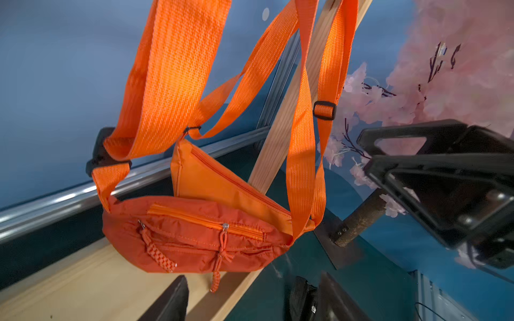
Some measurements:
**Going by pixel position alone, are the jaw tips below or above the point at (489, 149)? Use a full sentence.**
The jaw tips appear below the point at (489, 149) in the photo.

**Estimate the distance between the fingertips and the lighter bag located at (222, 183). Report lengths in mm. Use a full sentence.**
The distance from the fingertips to the lighter bag located at (222, 183) is 279 millimeters.

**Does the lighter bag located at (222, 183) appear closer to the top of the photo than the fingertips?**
Yes.

